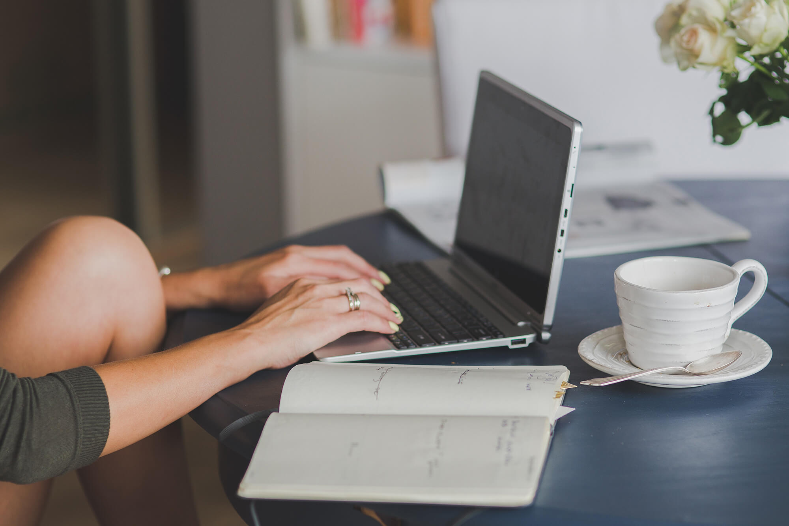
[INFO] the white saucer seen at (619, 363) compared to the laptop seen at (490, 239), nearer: The white saucer.
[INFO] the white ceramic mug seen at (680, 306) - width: 7.6 cm.
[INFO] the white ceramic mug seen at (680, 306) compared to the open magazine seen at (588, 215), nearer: The white ceramic mug.
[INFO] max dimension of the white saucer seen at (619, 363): 14.1 cm.
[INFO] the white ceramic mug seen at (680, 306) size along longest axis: 10.7 cm.
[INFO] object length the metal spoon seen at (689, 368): 11.7 cm.
